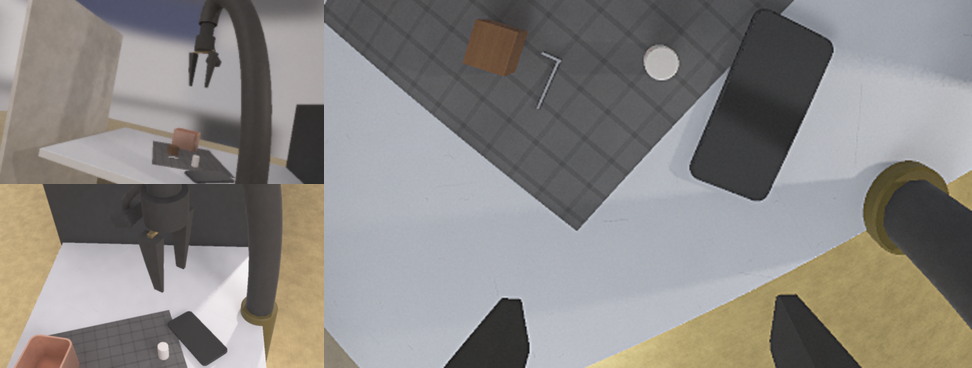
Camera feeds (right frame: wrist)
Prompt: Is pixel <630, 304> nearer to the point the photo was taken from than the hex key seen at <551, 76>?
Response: no

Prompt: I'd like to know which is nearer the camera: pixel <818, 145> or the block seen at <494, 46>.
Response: block seen at <494, 46>

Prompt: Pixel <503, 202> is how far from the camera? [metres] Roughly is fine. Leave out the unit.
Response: 0.41

